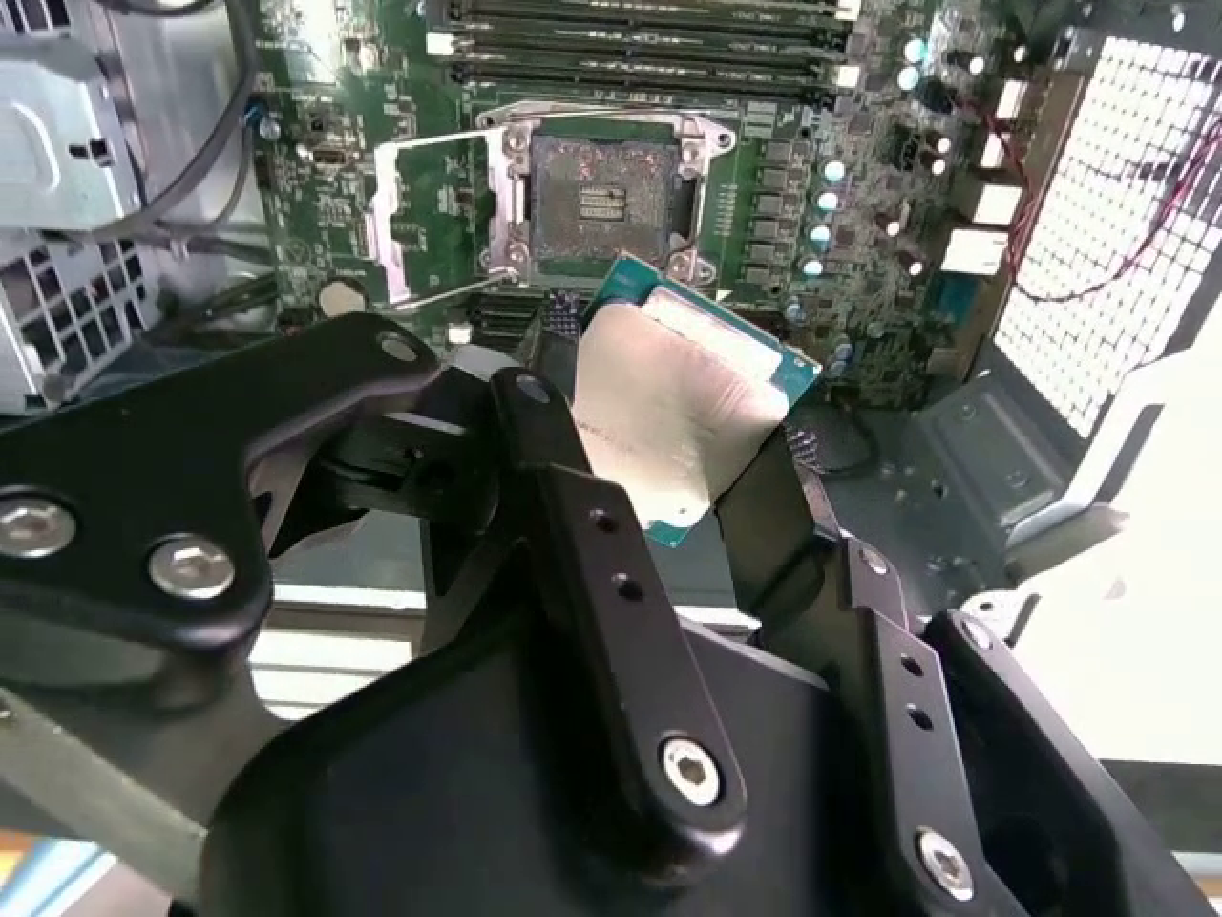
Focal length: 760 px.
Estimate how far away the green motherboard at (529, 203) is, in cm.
31.7
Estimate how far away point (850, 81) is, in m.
0.272
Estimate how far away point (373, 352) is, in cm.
9.9
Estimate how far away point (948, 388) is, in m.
0.348
